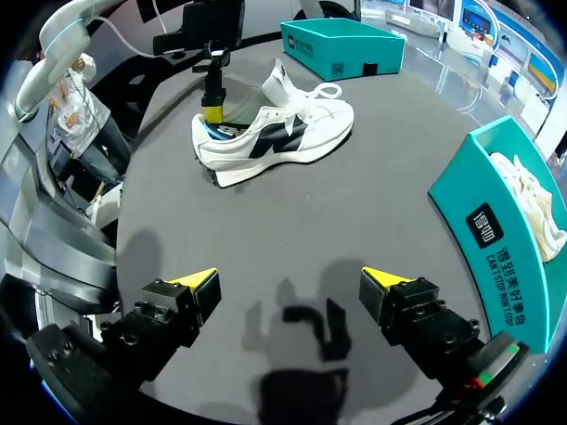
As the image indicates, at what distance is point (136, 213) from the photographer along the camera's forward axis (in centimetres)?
34.3

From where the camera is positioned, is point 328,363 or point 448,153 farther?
point 448,153

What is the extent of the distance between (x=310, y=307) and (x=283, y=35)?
0.86 meters

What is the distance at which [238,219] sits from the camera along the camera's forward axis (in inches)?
11.96

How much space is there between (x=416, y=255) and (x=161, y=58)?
2.79 meters

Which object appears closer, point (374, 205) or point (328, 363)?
point (328, 363)

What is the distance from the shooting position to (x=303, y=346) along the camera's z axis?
20.9 cm

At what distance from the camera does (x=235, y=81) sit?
0.53 meters

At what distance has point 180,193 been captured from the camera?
346mm

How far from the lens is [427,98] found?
38.6 centimetres

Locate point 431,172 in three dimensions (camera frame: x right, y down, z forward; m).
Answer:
(0.278, -0.072, 0.287)

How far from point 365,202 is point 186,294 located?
10.77 inches

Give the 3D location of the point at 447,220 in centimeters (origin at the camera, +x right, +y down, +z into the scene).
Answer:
(26.6, 1.8, 23.8)

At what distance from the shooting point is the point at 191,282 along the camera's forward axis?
89mm

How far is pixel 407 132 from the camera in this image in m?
0.34

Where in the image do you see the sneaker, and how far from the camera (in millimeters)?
(277, 131), 275 millimeters

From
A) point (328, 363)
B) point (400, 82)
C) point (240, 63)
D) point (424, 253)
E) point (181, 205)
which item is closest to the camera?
point (328, 363)

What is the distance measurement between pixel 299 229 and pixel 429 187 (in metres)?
0.24
